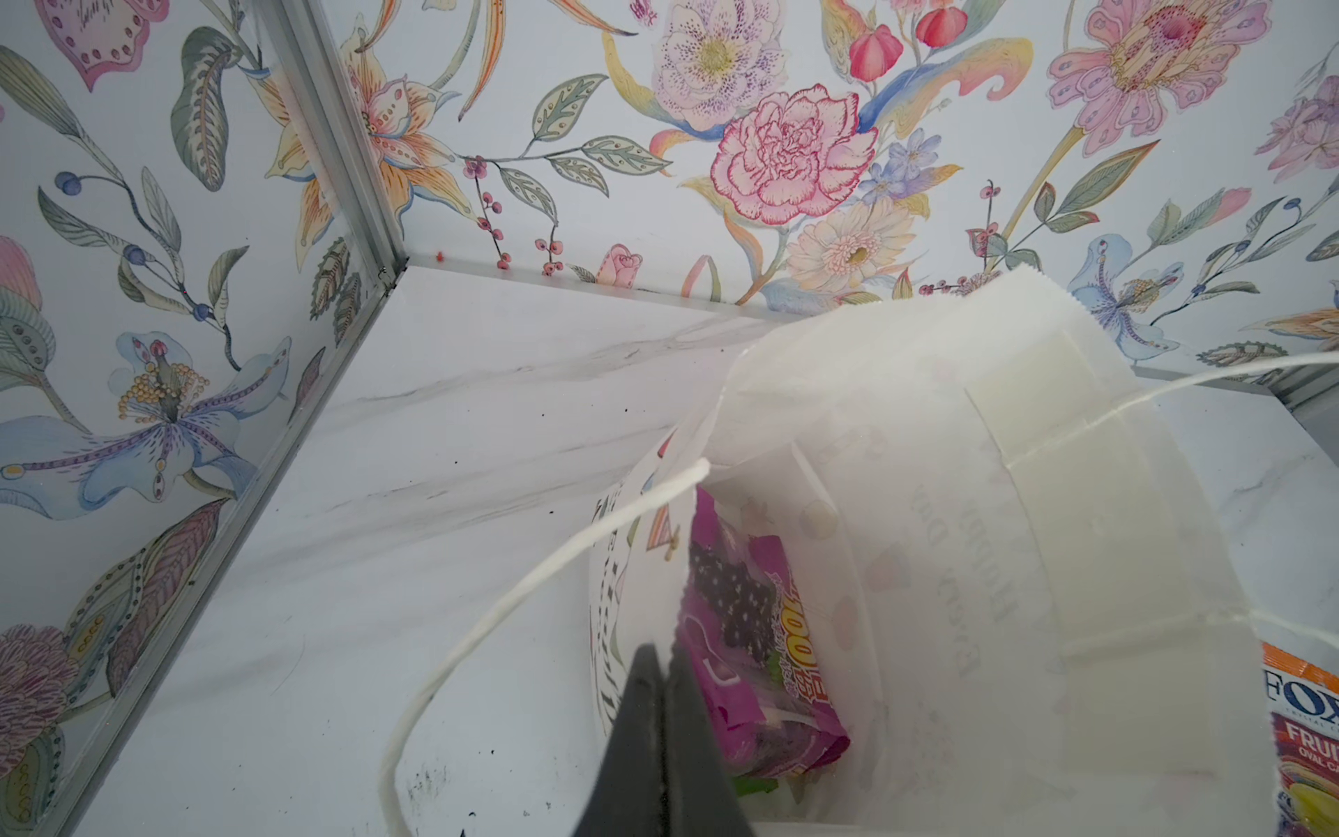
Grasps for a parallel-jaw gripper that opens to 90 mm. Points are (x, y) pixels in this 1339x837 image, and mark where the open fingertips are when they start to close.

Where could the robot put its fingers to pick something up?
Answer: [[367, 776], [482, 634]]

